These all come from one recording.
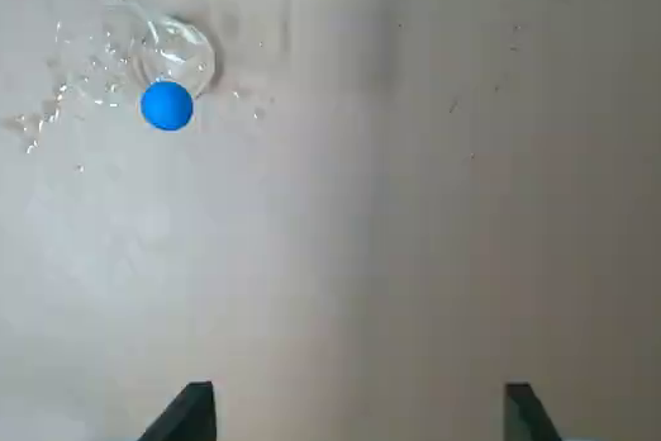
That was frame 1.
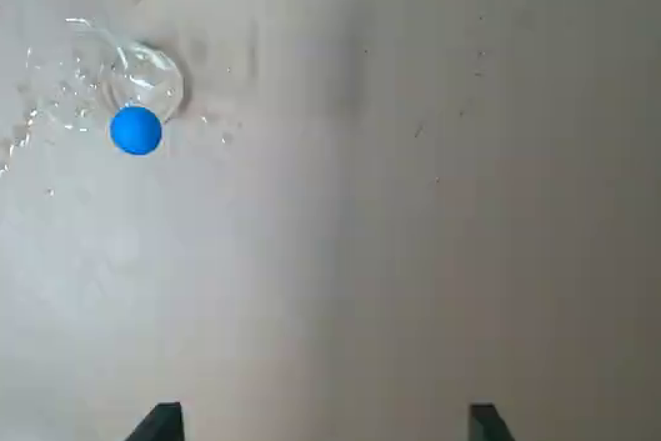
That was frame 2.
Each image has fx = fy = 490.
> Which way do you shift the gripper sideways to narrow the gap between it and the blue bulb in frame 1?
Left
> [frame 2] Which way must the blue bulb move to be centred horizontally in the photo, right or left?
Right
